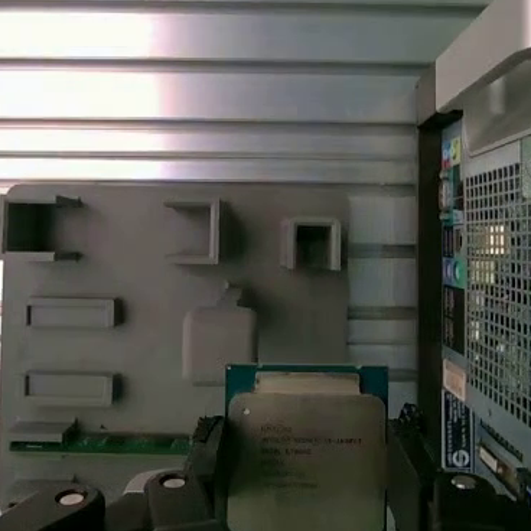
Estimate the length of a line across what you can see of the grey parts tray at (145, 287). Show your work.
Physical size ≈ 21.7 cm
Opposite edges: (2, 344), (345, 344)
Size in the image = 345 - 2 = 343 px
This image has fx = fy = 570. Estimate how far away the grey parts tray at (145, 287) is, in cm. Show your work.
Distance from the camera = focal length * physical size / size in the image = 570 * 21.7 / 343 = 36.1 cm
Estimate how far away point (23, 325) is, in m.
0.36
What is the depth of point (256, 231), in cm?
36.3
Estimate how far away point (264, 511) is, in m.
0.15
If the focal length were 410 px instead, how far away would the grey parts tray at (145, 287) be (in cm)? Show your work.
Distance from the camera = focal length * physical size / size in the image = 410 * 21.7 / 343 = 25.9 cm
